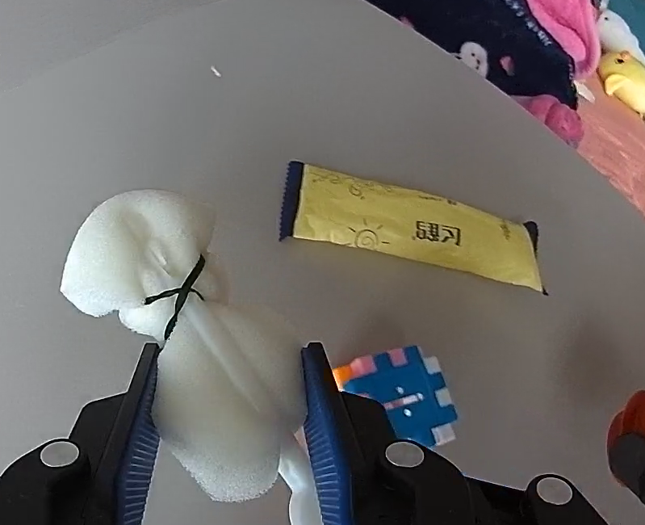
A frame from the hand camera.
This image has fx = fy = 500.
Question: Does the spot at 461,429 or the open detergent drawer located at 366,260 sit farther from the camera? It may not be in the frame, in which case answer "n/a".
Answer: n/a

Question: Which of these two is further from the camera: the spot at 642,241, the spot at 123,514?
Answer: spot at 642,241

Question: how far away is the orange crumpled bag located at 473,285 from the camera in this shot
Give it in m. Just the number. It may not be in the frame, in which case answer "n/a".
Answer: n/a

